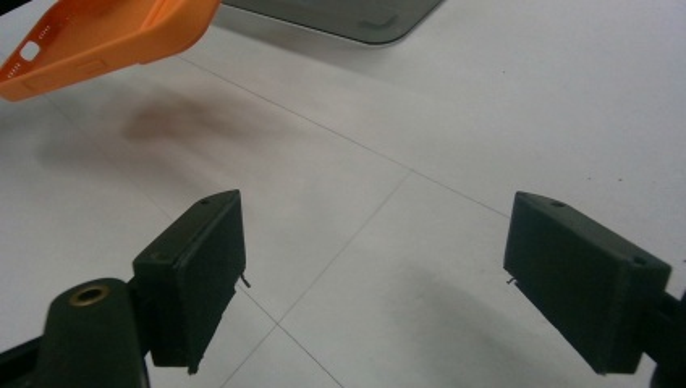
Query: How far off is the point at (152, 217) from whoever took this picture? A rough figure will do. Write numbers in words.
Result: Nineteen centimetres
Query: The point at (366, 296) or the point at (162, 188), farther from camera?
Result: The point at (162, 188)
Query: Find the distance between the case at (88, 37) and the camera. A rough figure will do. Write numbers in words.
Result: Nineteen centimetres
Query: What is the distance between the camera and the point at (261, 52)? A rough figure will do. Write numbers in words.
Result: Twenty-six centimetres
